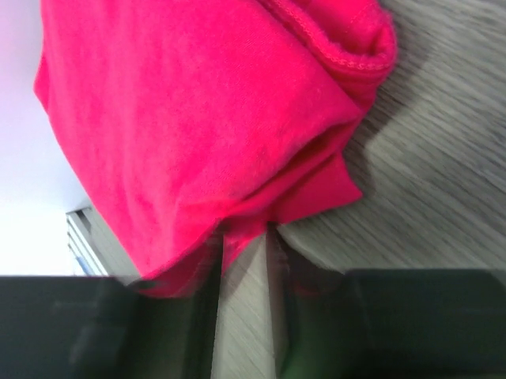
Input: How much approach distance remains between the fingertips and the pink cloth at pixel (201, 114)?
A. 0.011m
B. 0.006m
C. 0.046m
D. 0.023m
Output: D
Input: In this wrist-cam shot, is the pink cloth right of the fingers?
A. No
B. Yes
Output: A
